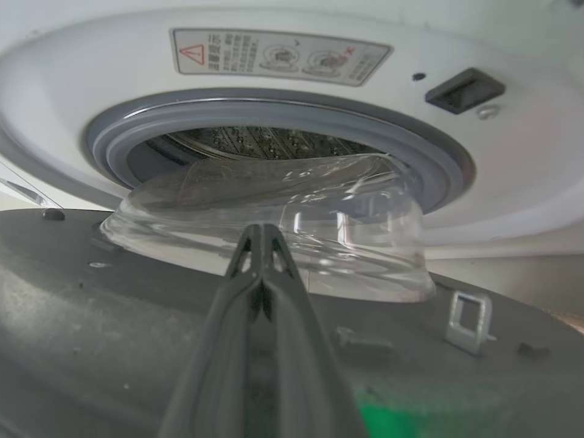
Between the spot at 53,97 and the spot at 11,146, the one closer to the camera is the spot at 53,97.
Of the spot at 137,93 and the spot at 403,62, the camera is farther from the spot at 137,93.
Measured from the camera, the spot at 370,93 is 15.8 cm away.
The scene depth at the spot at 230,114 is 17.6 cm.
Relative to the camera, the spot at 11,56 sits at a depth of 11.6 cm.
The spot at 11,146 and the spot at 53,97 are 10.7 cm apart.
